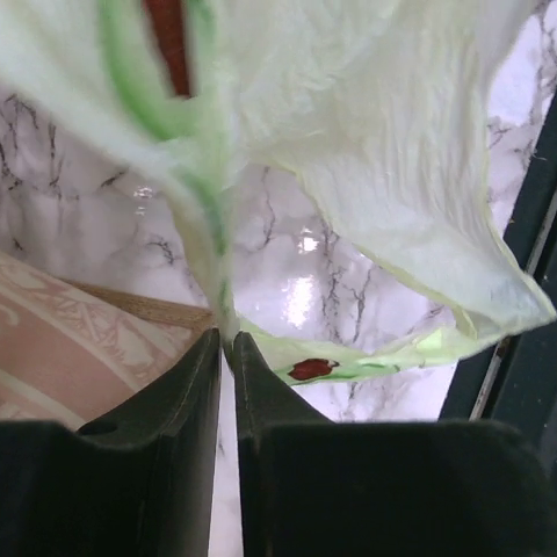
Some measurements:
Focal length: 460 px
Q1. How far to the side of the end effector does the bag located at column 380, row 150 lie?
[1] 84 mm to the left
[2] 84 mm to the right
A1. 2

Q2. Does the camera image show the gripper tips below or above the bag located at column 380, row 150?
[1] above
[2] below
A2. 2

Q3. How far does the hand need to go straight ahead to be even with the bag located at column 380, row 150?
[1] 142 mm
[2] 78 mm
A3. 1

